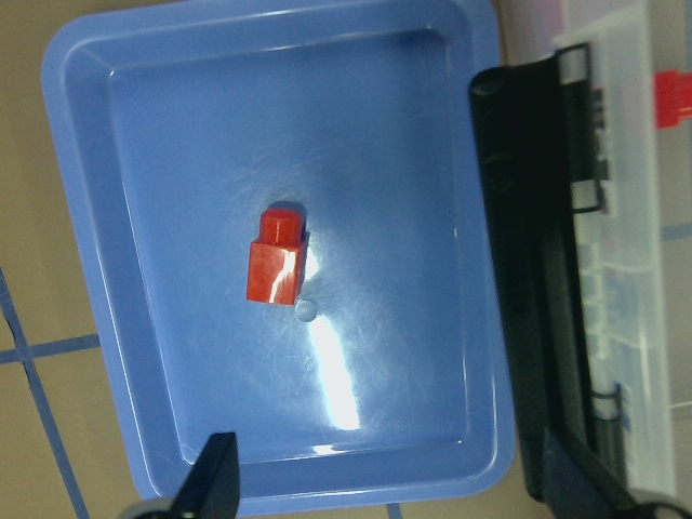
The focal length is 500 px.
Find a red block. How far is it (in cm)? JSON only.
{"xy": [275, 269], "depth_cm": 30.7}
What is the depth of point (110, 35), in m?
0.290
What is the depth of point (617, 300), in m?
0.173
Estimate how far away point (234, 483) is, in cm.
14.2
